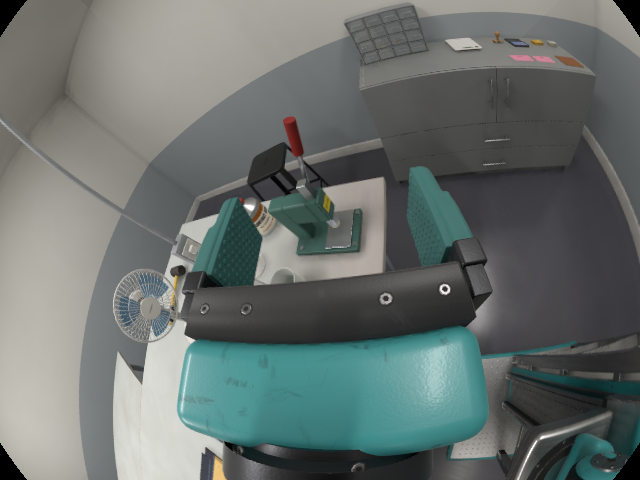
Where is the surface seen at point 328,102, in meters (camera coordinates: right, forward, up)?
(0.064, 1.511, 1.039)

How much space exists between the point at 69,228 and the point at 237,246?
295.2cm

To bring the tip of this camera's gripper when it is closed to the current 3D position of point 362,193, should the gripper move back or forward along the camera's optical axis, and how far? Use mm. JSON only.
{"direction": "forward", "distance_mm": 604}

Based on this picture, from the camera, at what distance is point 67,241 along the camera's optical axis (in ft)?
4.456

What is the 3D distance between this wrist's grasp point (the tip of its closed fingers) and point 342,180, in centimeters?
181.0

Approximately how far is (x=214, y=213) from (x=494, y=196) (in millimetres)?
2917

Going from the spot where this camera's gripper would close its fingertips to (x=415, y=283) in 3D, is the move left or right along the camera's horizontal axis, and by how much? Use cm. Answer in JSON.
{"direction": "right", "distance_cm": 2.4}

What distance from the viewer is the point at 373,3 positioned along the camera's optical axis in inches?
30.27

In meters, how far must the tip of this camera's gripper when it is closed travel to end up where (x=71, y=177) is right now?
1.007

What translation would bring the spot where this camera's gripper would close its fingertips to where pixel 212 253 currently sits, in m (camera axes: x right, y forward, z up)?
(-0.054, -0.031, -0.026)

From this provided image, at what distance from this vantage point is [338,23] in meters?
0.930

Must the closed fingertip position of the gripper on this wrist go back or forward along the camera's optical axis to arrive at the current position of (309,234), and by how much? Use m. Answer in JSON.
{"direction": "forward", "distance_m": 0.563}

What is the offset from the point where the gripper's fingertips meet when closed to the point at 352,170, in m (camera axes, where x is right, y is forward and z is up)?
(0.272, 1.734, 0.570)

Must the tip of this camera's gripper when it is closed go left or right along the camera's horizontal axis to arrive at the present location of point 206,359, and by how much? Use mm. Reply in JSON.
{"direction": "left", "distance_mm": 39}

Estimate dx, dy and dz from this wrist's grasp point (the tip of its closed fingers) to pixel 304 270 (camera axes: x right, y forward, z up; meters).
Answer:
(-0.052, 0.578, -0.115)

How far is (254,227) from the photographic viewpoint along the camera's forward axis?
14.0 cm

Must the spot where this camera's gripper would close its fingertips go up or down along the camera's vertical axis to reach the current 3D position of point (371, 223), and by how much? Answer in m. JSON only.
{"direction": "up", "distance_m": 0.030}

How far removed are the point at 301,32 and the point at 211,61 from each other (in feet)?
2.339

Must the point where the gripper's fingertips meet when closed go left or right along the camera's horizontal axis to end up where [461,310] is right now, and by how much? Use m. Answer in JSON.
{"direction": "right", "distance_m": 0.035}

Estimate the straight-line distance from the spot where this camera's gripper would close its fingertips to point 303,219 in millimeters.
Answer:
484
